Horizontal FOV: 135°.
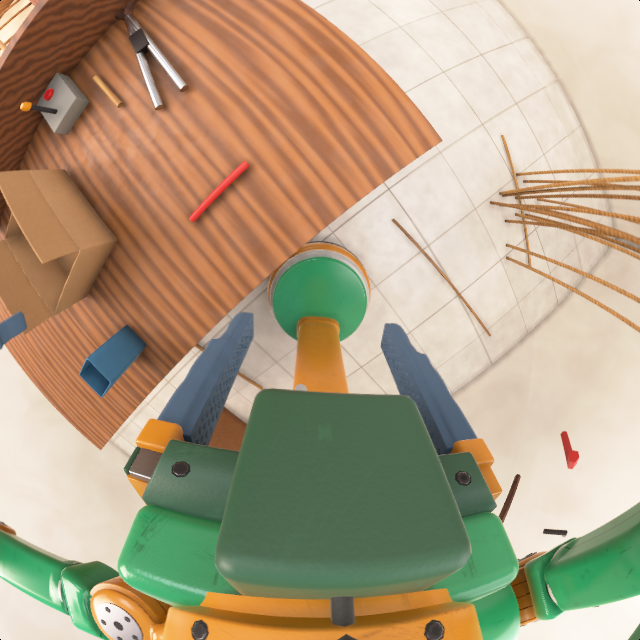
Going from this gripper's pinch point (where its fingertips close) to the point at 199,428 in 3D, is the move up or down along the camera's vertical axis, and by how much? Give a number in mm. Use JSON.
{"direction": "down", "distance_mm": 30}

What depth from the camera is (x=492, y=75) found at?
735mm

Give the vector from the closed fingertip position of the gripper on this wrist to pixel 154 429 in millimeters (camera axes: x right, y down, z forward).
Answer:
(-49, 27, -102)

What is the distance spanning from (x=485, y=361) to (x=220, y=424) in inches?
59.79

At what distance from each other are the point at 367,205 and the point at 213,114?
0.824m

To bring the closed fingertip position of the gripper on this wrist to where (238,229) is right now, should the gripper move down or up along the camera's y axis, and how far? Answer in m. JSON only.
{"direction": "up", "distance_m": 0.142}

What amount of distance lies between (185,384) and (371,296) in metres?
1.143

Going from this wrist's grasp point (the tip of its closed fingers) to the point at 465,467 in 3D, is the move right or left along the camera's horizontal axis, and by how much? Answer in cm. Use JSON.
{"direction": "right", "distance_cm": 3.8}

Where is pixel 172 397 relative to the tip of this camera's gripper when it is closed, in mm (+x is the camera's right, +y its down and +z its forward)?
(-52, 22, -83)

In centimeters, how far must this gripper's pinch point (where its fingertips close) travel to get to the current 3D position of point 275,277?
85.5

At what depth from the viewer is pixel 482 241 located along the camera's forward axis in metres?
1.091

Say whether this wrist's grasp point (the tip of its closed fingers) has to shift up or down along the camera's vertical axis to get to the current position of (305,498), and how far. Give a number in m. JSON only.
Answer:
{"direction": "down", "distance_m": 0.016}

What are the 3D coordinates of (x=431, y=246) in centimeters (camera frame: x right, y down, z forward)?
(49.2, -32.4, 110.4)

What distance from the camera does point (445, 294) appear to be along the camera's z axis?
1.197 meters

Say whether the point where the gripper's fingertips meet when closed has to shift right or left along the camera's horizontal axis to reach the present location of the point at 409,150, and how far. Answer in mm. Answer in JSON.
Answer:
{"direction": "right", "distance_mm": 134}

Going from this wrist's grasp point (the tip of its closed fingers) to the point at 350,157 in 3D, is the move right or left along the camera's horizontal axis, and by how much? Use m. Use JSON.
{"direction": "right", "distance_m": 0.045}

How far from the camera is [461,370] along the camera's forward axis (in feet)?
4.538

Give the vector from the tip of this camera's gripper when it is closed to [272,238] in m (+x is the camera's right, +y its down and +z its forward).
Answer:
(-0.070, -0.128, 0.221)

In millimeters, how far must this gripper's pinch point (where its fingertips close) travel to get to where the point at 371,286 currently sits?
1043

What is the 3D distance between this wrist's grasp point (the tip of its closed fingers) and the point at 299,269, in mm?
791
